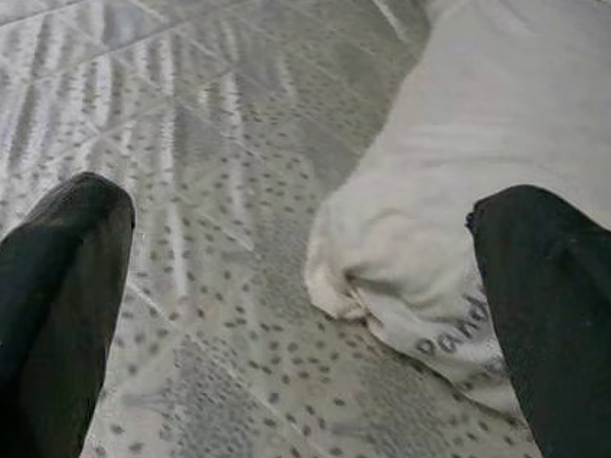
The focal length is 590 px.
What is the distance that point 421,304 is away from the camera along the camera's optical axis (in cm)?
45.6

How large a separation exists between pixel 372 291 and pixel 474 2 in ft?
1.353

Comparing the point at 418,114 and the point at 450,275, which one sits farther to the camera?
the point at 418,114

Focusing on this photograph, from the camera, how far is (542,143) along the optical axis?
1.623ft

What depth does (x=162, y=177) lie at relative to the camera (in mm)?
538

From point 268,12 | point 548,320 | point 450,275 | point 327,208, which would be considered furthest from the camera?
point 268,12

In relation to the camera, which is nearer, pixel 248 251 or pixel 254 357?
pixel 254 357

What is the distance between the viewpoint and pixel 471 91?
0.545 metres

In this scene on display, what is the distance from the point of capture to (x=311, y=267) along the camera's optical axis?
1.648 feet

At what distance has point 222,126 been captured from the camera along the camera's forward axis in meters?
0.607

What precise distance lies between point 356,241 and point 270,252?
0.294ft

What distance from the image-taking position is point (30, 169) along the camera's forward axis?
19.60 inches

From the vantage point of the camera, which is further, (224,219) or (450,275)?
(224,219)

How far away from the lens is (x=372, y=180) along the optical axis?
0.492 metres

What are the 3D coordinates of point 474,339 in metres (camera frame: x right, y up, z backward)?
(0.124, -0.080, -0.448)

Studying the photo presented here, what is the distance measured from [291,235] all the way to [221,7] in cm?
37.8

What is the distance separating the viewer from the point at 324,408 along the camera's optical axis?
0.450m

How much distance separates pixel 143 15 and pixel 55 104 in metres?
0.201

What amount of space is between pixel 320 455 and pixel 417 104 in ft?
1.060

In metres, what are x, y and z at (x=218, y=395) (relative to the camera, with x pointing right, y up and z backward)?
(-0.063, -0.120, -0.429)

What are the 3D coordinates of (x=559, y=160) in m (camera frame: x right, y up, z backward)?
(0.204, 0.056, -0.485)

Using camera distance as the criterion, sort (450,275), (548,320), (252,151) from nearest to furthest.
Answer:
(548,320)
(450,275)
(252,151)

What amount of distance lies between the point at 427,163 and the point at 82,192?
42.5 cm
